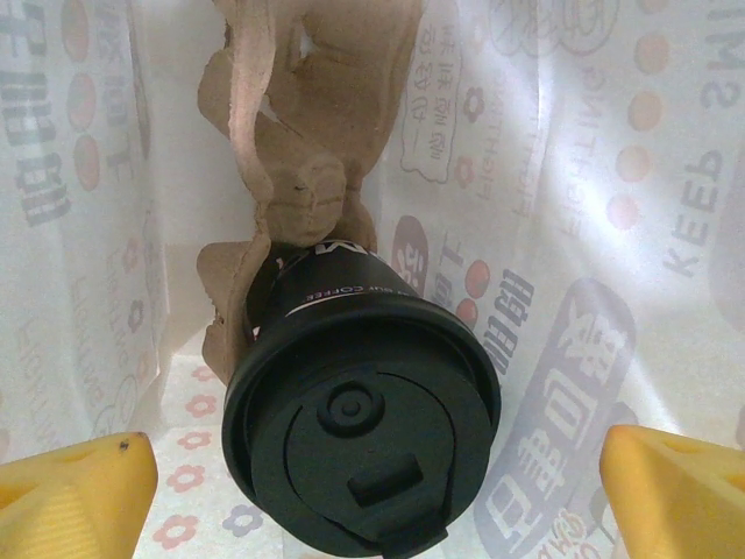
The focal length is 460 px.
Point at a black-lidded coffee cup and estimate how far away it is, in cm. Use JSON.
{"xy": [363, 404], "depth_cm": 12.1}
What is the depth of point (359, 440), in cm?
12.5
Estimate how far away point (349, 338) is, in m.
0.121
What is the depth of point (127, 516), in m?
0.085
